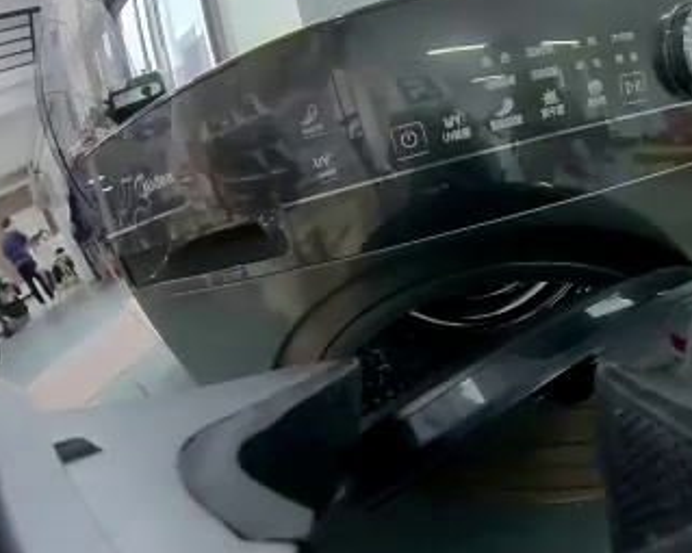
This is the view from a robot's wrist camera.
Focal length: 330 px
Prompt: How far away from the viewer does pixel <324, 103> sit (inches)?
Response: Somewhere near 6.8 inches.

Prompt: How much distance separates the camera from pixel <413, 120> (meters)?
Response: Close to 0.162 meters.

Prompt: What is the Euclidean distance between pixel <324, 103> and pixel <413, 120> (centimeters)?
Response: My estimate is 5.2 centimeters.

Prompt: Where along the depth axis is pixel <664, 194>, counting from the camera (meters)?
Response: Around 0.139 meters.

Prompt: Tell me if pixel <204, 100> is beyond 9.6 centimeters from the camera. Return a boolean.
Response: true

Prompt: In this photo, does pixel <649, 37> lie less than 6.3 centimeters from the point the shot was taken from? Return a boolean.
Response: false

